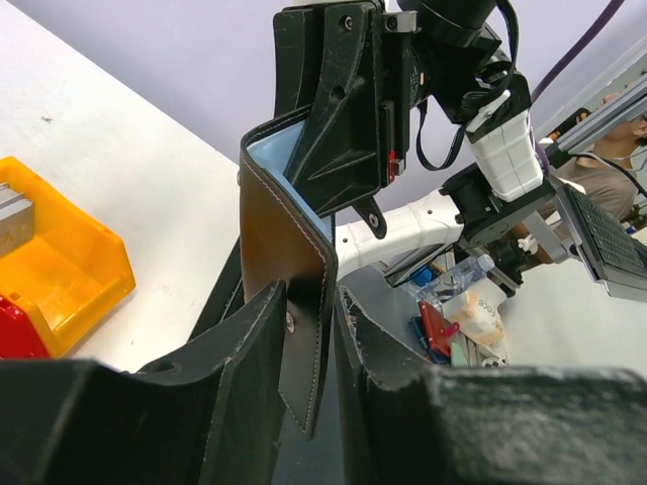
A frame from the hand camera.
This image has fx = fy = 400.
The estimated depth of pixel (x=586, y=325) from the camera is 232.3 centimetres.
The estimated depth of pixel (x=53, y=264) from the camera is 44.6 centimetres.
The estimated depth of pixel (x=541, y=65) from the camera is 64.9 centimetres.
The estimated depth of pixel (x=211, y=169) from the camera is 71.6 centimetres.
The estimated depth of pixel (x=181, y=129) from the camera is 72.7 centimetres.
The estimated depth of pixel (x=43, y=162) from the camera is 51.6 centimetres.
